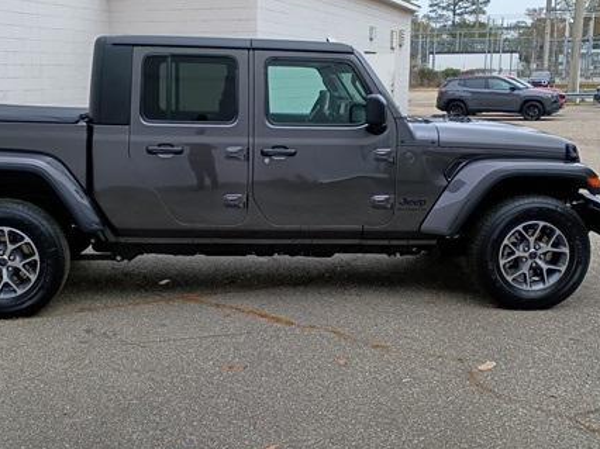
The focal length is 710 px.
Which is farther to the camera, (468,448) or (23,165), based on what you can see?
(23,165)

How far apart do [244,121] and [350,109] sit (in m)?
0.78

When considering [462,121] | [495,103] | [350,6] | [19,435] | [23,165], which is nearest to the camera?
[19,435]

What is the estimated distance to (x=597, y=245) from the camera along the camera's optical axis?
7.38 m

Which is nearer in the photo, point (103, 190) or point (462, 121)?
point (103, 190)

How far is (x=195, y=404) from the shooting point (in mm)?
3698

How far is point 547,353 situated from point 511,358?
25 cm

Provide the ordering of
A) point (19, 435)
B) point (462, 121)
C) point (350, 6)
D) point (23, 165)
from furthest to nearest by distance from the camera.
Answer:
point (350, 6) > point (462, 121) > point (23, 165) > point (19, 435)

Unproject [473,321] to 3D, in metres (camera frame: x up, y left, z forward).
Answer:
(-0.67, -1.20, 5.08)

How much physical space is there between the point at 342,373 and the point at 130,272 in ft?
8.98

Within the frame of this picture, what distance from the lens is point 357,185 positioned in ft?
16.8

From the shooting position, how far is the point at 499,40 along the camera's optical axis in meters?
56.7

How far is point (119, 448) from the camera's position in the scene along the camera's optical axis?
3.26 meters

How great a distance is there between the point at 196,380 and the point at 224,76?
222 centimetres

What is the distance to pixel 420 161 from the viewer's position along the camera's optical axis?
5.17 metres

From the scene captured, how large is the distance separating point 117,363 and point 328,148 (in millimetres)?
2086

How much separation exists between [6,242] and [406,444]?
119 inches

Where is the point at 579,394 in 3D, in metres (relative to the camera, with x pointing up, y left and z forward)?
(-0.91, -1.49, 3.98)

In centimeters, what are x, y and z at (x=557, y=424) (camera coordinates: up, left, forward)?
(-98, -126, 364)

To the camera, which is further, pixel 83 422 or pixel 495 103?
pixel 495 103

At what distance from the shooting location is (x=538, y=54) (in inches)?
2773

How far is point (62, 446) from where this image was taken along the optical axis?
10.7 ft

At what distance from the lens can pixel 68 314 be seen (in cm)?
502
